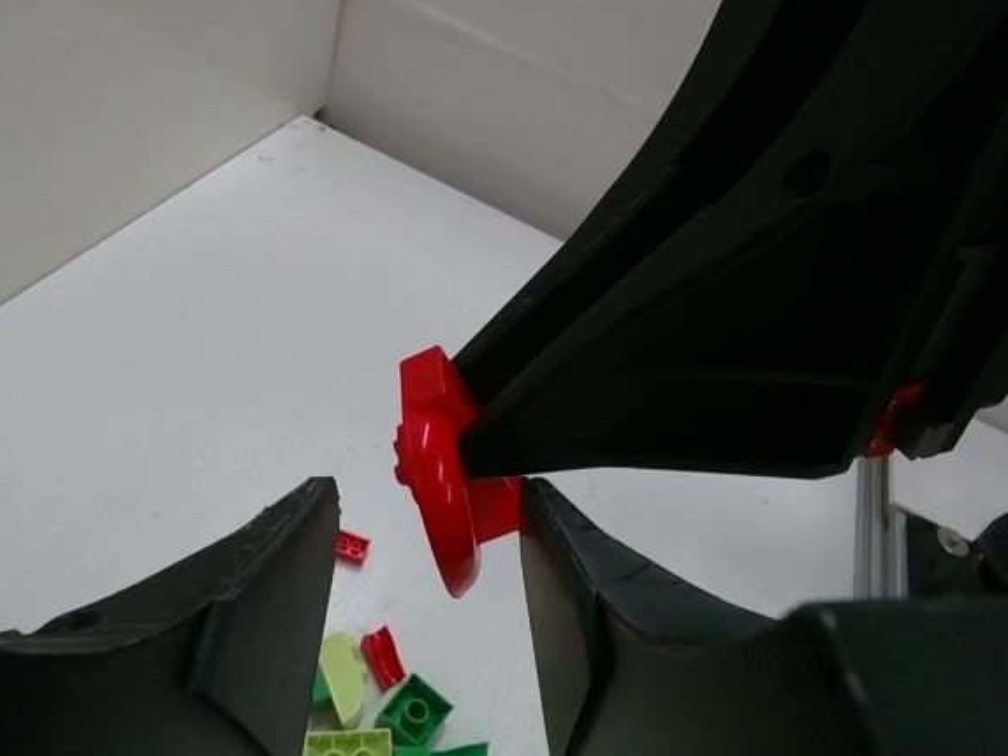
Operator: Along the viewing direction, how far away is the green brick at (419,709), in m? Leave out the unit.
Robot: 0.402
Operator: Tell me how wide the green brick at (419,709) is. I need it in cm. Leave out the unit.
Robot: 3.2
